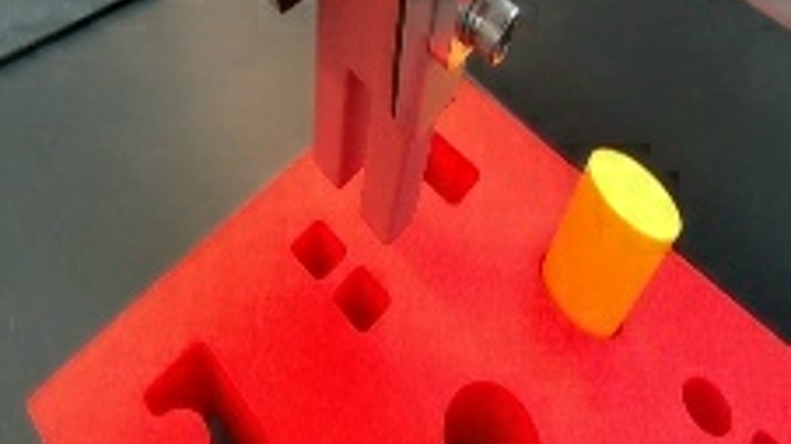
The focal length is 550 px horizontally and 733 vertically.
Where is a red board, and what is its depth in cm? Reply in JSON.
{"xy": [341, 365], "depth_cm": 20.5}
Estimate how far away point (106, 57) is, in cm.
35.9
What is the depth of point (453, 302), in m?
0.22
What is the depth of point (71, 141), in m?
0.32
